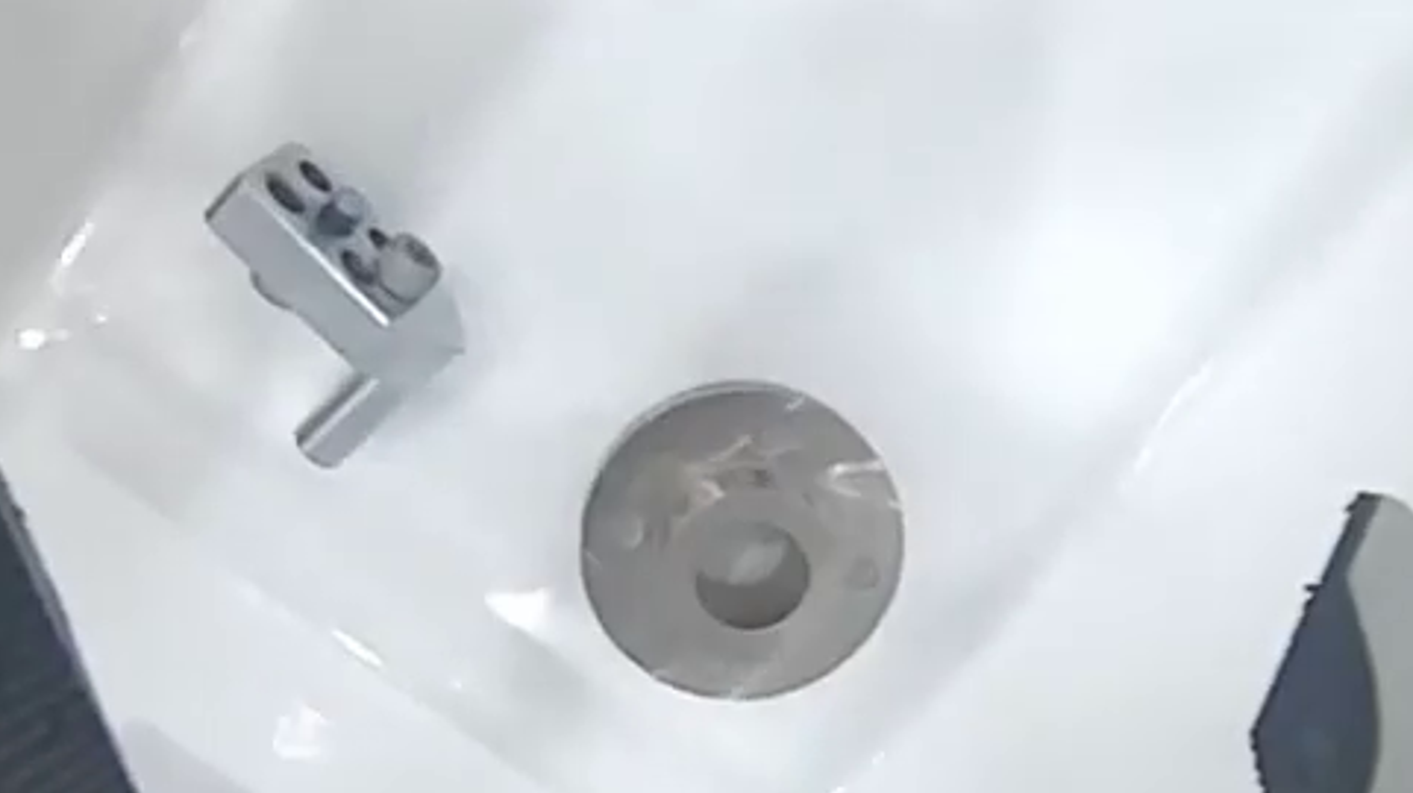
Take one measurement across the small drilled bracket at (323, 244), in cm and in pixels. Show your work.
Actual size ~ 4.7 cm
Edges: (284, 149), (392, 412)
Apparent size = sqrt((392 - 284)**2 + (412 - 149)**2) = 284 px
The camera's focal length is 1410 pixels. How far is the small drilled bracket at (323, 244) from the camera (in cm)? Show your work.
Distance = focal length * actual size / apparent size = 1410 * 4.7 / 284 = 23.3 cm
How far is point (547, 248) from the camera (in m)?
0.240
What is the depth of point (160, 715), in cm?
25.9
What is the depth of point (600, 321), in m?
0.243
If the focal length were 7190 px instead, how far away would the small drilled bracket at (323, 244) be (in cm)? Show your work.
Distance = focal length * actual size / apparent size = 7190 * 4.7 / 284 = 119.0 cm
